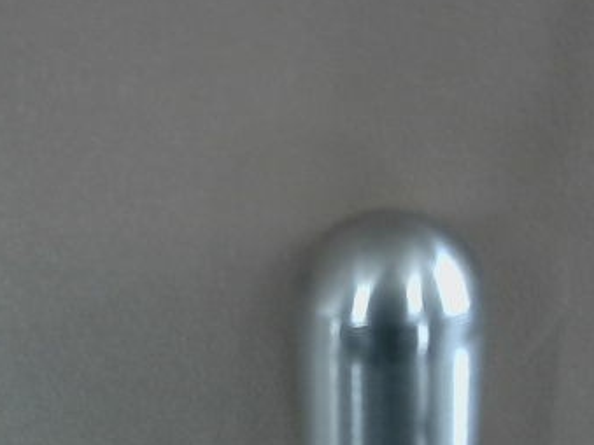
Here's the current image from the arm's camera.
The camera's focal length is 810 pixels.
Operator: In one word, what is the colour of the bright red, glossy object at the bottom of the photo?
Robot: Silver, not red.
Operator: What is the distance between the camera and the metal rod at pixel 386,435?
Robot: 11.5 cm
Operator: how far away is pixel 163,293 from the camera in this shot
Robot: 11.8 cm
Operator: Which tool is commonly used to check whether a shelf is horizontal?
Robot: A spirit level.
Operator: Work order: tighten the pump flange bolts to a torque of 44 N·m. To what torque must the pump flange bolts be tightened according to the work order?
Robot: The pump flange bolts must be tightened to 44 N·m.
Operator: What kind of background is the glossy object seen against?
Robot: The glossy object is seen against a plain, dull grey surface.
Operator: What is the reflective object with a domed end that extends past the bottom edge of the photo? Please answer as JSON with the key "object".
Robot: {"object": "metal rod"}
